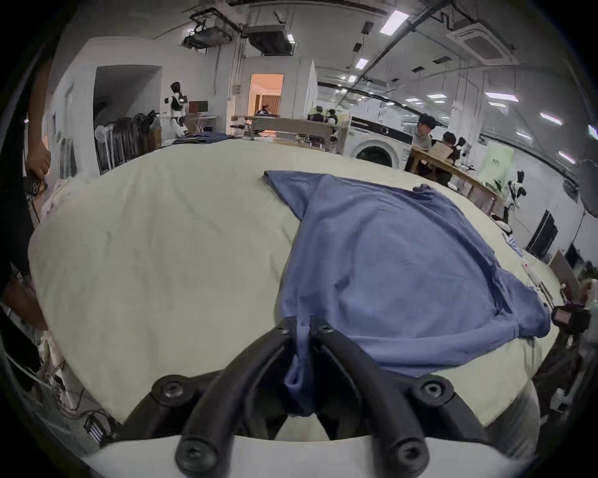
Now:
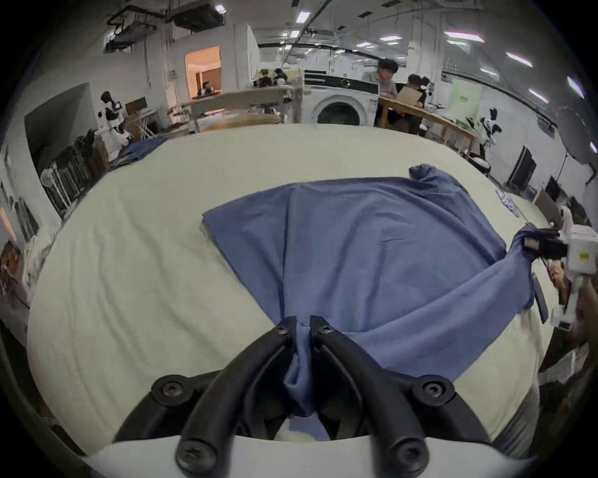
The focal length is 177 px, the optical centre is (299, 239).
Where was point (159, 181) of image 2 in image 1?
[228, 156]
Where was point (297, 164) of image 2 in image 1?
[331, 171]
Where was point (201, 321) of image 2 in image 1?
[251, 206]
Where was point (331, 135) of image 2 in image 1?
[362, 165]
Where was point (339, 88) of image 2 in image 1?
[378, 134]
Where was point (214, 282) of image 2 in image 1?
[266, 196]
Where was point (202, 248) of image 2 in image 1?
[261, 184]
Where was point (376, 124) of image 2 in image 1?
[405, 170]
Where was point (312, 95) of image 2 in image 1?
[355, 136]
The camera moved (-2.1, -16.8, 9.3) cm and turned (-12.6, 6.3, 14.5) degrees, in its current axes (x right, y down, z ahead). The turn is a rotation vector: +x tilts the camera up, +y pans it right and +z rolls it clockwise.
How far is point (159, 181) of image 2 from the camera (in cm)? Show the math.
Match in image 1: (228, 156)
Lens distortion: too large to triangulate
Depth ≈ 34.1 cm
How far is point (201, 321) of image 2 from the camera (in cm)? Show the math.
Match in image 1: (251, 206)
Lens distortion: too large to triangulate
Depth ≈ 15.1 cm
